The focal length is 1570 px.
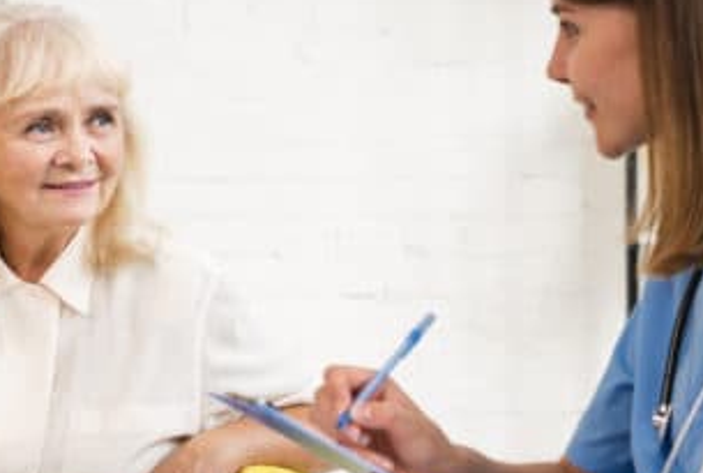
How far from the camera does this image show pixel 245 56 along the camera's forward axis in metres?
2.98

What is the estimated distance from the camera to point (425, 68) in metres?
2.98

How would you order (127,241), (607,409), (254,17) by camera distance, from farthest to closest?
(254,17) → (127,241) → (607,409)

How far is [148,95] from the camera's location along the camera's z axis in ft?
9.75

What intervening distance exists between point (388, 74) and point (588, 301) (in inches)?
22.7

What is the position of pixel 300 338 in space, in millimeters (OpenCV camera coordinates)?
(-97, 194, 3001)

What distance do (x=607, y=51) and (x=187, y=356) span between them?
79 centimetres

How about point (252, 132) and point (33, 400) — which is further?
point (252, 132)

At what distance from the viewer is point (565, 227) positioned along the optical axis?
9.84 feet

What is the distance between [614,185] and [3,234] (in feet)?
4.56

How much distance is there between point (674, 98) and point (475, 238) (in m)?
1.75

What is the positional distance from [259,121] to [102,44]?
40.9 inches

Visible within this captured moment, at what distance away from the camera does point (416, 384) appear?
3017 millimetres

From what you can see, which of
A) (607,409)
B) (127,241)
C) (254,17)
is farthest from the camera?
(254,17)

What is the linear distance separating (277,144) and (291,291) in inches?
11.1

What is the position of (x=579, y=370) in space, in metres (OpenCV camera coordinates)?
(0.44, 0.26, 3.02)

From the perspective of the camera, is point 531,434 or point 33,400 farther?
point 531,434

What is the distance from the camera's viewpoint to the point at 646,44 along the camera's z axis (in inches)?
50.1

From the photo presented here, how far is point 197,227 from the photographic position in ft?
9.84

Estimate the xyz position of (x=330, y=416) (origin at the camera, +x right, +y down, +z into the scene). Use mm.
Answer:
(-20, 175, 1523)

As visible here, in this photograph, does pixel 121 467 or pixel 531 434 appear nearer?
pixel 121 467

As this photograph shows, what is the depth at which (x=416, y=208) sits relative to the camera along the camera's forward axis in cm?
300

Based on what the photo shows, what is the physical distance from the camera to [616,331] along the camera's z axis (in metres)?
3.02
